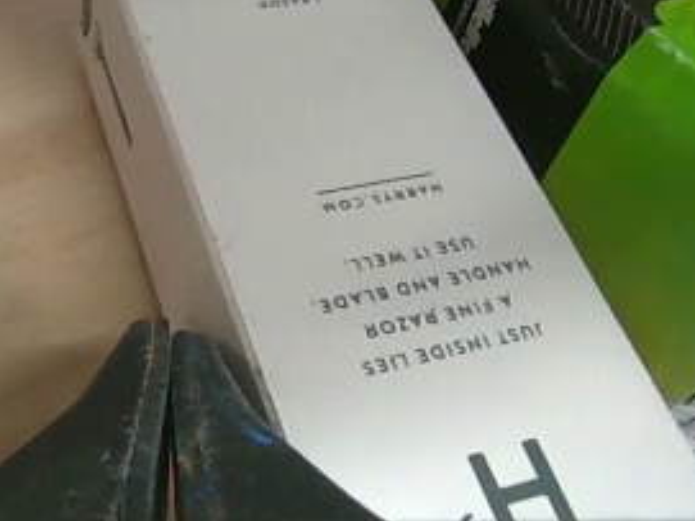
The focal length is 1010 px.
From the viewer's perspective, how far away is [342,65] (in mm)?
170

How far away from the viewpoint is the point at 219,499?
0.275 feet

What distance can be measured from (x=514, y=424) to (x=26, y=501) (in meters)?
0.076

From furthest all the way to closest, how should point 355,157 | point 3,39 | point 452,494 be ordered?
point 3,39 → point 355,157 → point 452,494

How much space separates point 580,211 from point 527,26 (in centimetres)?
3.4

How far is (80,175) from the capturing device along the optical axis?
188mm

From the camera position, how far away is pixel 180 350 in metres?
0.131

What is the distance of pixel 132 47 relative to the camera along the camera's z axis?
165 millimetres

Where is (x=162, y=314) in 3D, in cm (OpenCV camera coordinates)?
(-3.3, 1.0, 17.6)

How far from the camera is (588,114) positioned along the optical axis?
17.6 centimetres

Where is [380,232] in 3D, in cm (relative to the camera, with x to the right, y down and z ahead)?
(0.5, -0.4, 15.1)

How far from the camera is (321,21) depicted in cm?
17.5

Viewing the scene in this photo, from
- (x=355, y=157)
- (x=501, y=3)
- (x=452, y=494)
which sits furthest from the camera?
(x=501, y=3)

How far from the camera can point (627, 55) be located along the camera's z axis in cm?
16.7

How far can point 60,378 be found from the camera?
16.5cm

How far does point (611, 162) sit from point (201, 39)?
0.072 metres

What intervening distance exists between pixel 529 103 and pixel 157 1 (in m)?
0.069

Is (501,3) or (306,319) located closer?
(306,319)

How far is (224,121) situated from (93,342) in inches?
1.79

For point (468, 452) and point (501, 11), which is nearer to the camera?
point (468, 452)

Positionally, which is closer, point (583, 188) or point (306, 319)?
point (306, 319)

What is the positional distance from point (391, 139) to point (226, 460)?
0.264 feet

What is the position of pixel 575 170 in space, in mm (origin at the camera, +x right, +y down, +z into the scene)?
(39, -16, 184)
